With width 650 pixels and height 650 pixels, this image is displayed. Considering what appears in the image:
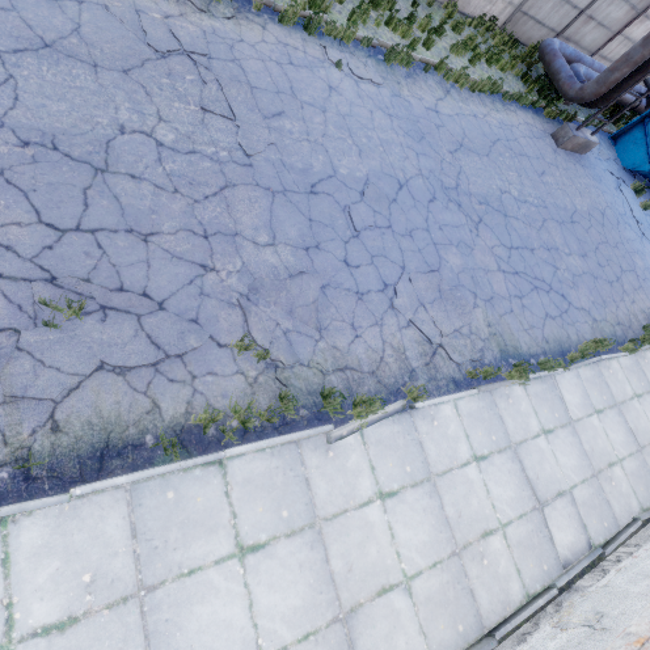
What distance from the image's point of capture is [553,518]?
7.02m

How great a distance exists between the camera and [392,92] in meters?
10.2

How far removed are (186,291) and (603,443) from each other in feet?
28.3

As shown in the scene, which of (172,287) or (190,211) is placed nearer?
(172,287)

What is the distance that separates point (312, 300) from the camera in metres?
6.24

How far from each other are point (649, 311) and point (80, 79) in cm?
1490

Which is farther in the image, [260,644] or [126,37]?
[126,37]

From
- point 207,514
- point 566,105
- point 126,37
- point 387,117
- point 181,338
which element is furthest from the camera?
point 566,105

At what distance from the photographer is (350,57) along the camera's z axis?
32.3 ft

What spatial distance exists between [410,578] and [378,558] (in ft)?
1.78

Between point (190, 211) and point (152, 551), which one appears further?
point (190, 211)

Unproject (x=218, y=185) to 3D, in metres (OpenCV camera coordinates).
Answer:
(-1.64, -2.14, 6.36)

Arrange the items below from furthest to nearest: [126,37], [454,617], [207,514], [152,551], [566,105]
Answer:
1. [566,105]
2. [126,37]
3. [454,617]
4. [207,514]
5. [152,551]

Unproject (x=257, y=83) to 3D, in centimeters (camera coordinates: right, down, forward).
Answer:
(-127, -454, 779)

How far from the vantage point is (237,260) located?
600 cm

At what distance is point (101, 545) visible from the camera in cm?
396

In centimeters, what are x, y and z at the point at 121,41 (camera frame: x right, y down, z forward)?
(-324, -450, 654)

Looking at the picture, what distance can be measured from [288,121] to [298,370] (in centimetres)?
489

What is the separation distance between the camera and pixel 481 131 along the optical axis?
11.8 m

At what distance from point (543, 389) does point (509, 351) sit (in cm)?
102

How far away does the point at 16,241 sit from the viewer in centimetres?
463

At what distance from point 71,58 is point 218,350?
4814mm

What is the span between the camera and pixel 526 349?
8.64 metres
